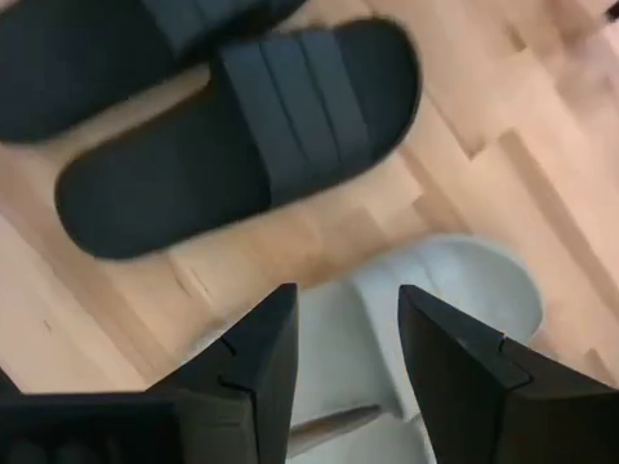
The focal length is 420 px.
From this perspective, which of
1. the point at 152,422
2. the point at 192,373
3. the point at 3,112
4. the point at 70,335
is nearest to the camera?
the point at 152,422

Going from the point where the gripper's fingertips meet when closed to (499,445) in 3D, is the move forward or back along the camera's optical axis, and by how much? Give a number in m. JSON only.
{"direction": "back", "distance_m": 0.047}

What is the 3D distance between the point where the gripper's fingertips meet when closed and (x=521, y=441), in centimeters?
5.6

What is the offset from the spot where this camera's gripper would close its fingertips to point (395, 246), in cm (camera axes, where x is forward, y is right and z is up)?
(20.8, 5.2, 0.7)

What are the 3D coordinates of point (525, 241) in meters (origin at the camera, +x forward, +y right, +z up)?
(0.324, 0.169, -0.007)

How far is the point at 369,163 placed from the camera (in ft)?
0.92

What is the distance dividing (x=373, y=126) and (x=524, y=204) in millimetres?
140

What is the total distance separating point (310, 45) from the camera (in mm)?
255

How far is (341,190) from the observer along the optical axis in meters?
0.31

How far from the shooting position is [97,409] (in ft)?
0.11

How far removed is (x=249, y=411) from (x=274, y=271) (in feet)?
0.85

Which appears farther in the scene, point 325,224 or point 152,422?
point 325,224

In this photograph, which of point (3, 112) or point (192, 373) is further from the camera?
point (3, 112)

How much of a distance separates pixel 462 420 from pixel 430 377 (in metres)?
0.01

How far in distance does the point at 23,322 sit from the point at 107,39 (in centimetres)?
20.4

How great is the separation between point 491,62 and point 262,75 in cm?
18.5

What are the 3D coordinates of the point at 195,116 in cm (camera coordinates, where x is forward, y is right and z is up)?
(28.1, -7.6, 7.7)

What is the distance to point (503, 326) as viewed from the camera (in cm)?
29.2

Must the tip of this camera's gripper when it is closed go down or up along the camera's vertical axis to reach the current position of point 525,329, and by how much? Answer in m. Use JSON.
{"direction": "down", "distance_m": 0.051}

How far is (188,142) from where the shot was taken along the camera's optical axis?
0.929 ft

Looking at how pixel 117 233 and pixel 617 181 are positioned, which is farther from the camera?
pixel 617 181

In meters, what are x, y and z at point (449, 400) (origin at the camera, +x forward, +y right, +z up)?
(0.078, 0.026, -0.032)

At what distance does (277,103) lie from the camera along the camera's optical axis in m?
0.25

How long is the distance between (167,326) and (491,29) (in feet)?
1.08

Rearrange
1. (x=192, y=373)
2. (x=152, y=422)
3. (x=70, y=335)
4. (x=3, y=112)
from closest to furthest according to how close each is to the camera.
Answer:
(x=152, y=422), (x=192, y=373), (x=3, y=112), (x=70, y=335)

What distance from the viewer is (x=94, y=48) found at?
0.27 meters

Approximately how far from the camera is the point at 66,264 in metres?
0.30
